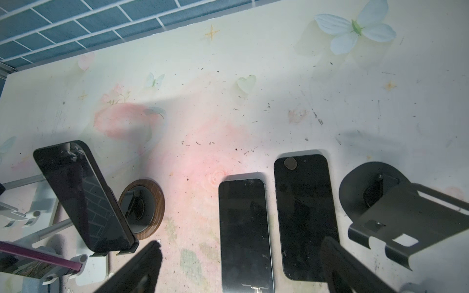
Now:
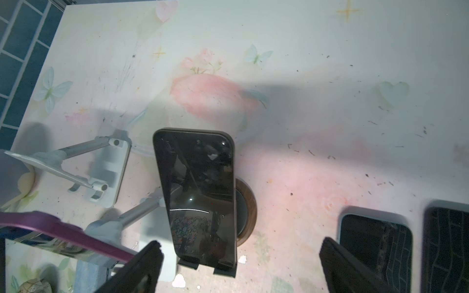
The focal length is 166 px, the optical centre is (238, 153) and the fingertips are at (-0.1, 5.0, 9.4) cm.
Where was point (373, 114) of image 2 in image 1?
[236, 103]
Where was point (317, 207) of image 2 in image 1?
[206, 184]
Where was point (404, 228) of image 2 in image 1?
[258, 180]
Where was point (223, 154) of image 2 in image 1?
[79, 155]
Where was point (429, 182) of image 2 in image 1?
[276, 142]
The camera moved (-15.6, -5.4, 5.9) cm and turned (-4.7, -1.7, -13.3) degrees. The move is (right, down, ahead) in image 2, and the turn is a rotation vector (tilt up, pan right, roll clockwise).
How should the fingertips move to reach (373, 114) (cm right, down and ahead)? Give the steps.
In image 1: (236, 103)
Lens distortion: small
Without the rotation = (236, 103) rotated by (4.7, 1.7, 13.3) degrees = (254, 89)
Parallax in x = 254 − 373 = -119 px
Pixels from centre = 254 − 238 = 16 px
Depth = (focal length × move right − pixels from centre × move ahead) ÷ parallax = (166 × (-15.6) − 16 × 5.9) ÷ (-119) = (-2589.6 − 94.4) ÷ (-119) = -2684 ÷ (-119) = 22.6 cm
Right of the camera ≈ 18.5 cm
Down from the camera ≈ -4.9 cm
From the fingertips = (right, down, depth) − fingertips = (18.5, -4.9, 22.6) − (-0.1, 5.0, 9.4) = (18.6, -9.9, 13.2) cm
Is that point where the fingertips would close? no
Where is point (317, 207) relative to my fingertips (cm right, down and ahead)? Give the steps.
In image 1: (206, 184)
Lens distortion: small
Without the rotation = (206, 184) rotated by (4.7, 1.7, 13.3) degrees = (207, 163)
Parallax in x = 207 − 317 = -110 px
Pixels from centre = 207 − 238 = -31 px
Depth = (focal length × move right − pixels from centre × move ahead) ÷ parallax = (166 × (-15.6) − (-31) × 5.9) ÷ (-110) = (-2589.6 − (-182.9)) ÷ (-110) = -2406.7 ÷ (-110) = 21.9 cm
Right of the camera ≈ 10.4 cm
Down from the camera ≈ 6.7 cm
From the fingertips = (right, down, depth) − fingertips = (10.4, 6.7, 21.9) − (-0.1, 5.0, 9.4) = (10.5, 1.7, 12.5) cm
Is that point where the fingertips would close? no
